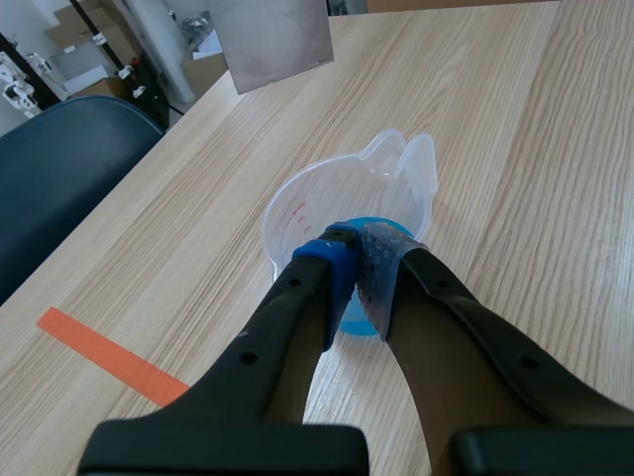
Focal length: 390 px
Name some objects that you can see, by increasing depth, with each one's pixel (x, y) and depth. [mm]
1. clear plastic measuring cup: [393, 179]; 232 mm
2. orange tape strip: [138, 373]; 284 mm
3. dark blue chair: [58, 165]; 468 mm
4. cardboard box: [111, 86]; 1775 mm
5. cardboard box: [81, 81]; 1845 mm
6. cardboard box: [72, 31]; 1886 mm
7. cardboard box: [201, 73]; 1969 mm

